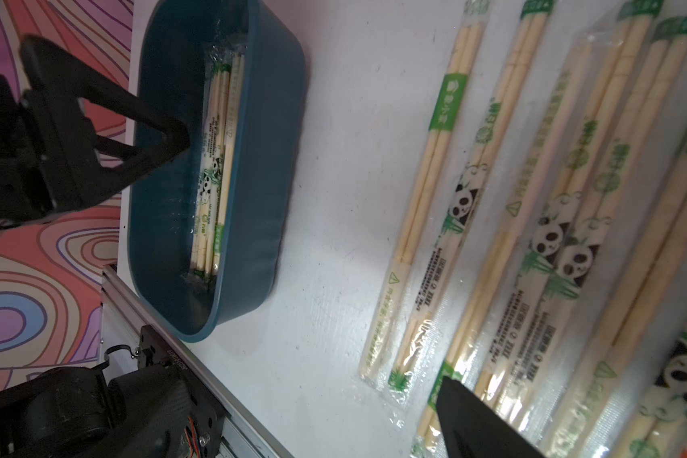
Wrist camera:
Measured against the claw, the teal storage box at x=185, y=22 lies left.
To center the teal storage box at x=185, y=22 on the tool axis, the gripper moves 11.8 cm left and 14.1 cm up.
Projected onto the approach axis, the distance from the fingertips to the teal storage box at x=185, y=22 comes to 22.4 cm.
